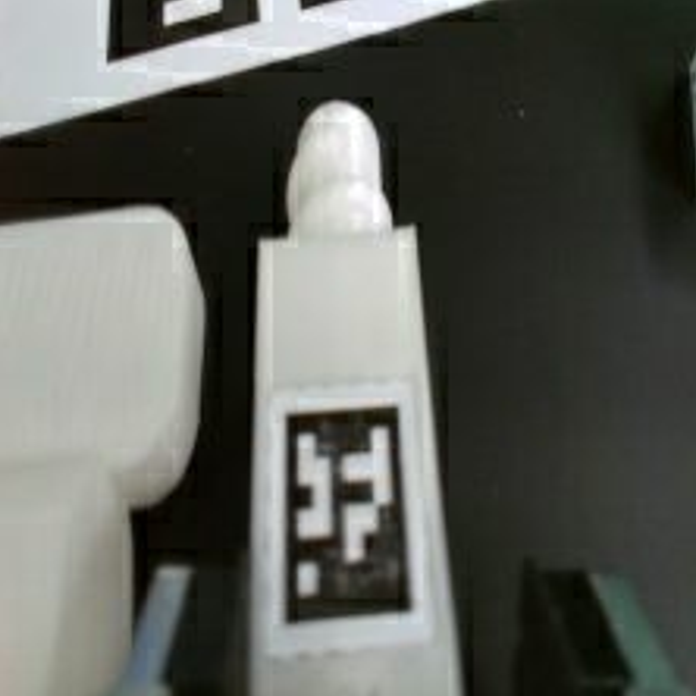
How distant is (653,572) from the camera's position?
104 mm

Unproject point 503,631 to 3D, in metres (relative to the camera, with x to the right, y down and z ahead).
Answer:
(0.032, 0.033, 0.102)

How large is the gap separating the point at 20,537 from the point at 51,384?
0.078 feet

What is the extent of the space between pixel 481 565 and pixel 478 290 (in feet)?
0.134

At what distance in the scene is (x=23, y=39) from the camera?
164mm

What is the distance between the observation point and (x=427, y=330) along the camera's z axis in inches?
4.88

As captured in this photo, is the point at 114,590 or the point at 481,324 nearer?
the point at 114,590

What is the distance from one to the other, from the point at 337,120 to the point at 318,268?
29 millimetres

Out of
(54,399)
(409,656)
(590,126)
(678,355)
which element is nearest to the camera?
(409,656)

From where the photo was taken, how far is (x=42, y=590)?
0.077m

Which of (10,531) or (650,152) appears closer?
(10,531)

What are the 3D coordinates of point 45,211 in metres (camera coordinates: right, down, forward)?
(-0.085, -0.022, 0.141)

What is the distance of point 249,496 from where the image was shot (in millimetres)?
113

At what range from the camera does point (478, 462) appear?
0.113 m

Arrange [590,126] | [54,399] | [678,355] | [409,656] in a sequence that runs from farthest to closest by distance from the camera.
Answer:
[590,126] → [678,355] → [54,399] → [409,656]

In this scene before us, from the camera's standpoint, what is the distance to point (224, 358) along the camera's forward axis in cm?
12.4

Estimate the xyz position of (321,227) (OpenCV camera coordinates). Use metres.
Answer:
(-0.006, -0.014, 0.105)

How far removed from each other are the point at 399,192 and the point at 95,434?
0.271 feet

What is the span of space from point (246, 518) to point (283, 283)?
0.116 ft

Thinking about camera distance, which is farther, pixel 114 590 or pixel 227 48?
pixel 227 48

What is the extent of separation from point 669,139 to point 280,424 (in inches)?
4.85

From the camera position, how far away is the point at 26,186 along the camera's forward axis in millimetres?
144

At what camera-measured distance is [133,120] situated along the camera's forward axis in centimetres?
15.0
